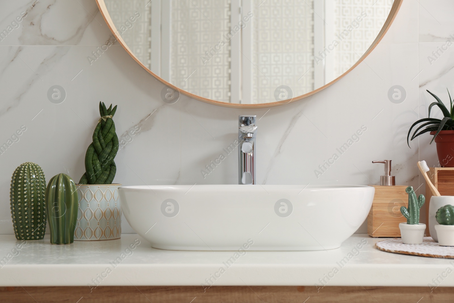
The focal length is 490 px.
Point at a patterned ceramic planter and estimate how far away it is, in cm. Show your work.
Pixel: (98, 213)
Edge pixels: (96, 240), (100, 185)
Size in pixels = sqrt((100 - 96)^2 + (240 - 185)^2) = 55 px
Physical size ≈ 12.6 cm
Distance = focal length * physical size / size in pixels = 490 * 12.6 / 55 = 112.3 cm
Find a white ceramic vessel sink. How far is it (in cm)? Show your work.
Pixel: (245, 215)
Edge pixels: (126, 215), (367, 214)
Size in pixels = sqrt((367 - 126)^2 + (215 - 214)^2) = 241 px
Physical size ≈ 46.0 cm
Distance = focal length * physical size / size in pixels = 490 * 46.0 / 241 = 93.5 cm
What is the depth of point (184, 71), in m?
1.25
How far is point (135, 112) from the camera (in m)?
1.26
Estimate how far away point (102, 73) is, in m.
1.26
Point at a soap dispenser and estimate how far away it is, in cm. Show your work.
Pixel: (386, 205)
Edge pixels: (383, 236), (391, 161)
Size in pixels = sqrt((391 - 383)^2 + (236 - 161)^2) = 75 px
Physical size ≈ 17.4 cm
Distance = focal length * physical size / size in pixels = 490 * 17.4 / 75 = 113.7 cm
